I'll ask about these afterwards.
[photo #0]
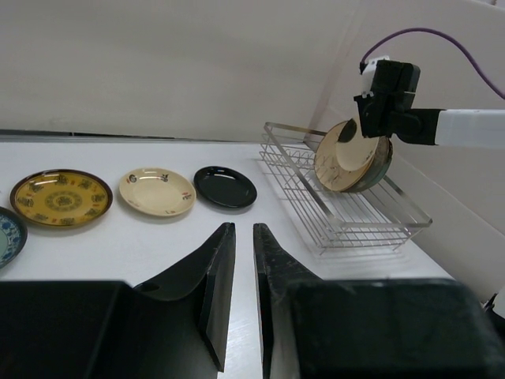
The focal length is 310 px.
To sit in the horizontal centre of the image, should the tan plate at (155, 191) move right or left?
right
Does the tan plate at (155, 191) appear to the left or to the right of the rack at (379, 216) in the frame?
left
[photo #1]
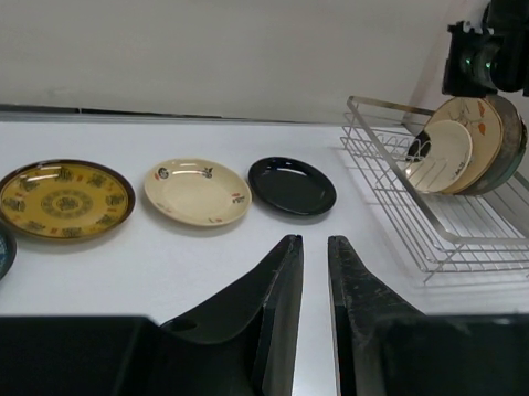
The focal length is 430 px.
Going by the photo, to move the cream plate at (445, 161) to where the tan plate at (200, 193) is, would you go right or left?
left
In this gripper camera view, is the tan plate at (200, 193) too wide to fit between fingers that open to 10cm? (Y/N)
Y
